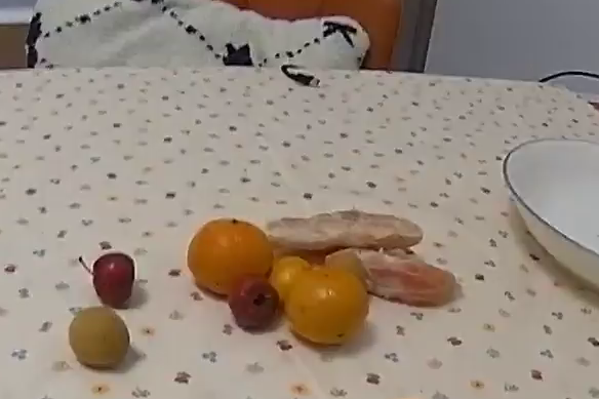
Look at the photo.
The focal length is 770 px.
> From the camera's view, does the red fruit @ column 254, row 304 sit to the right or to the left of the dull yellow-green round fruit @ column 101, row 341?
right
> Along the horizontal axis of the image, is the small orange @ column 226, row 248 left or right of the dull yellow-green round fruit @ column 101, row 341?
right
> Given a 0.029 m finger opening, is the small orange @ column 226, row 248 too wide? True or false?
true
